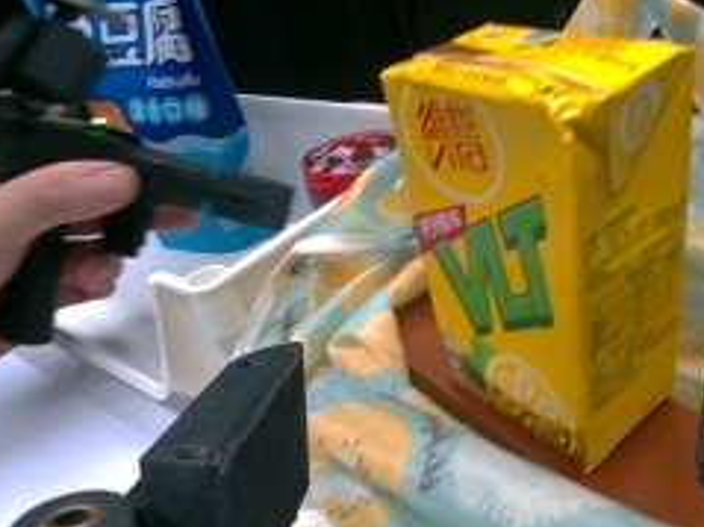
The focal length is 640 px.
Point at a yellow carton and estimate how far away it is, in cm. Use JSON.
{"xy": [540, 116], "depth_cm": 12.5}
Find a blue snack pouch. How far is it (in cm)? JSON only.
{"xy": [163, 92], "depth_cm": 38.3}
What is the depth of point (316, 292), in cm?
26.9
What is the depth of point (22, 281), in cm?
29.3
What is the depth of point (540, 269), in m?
0.150
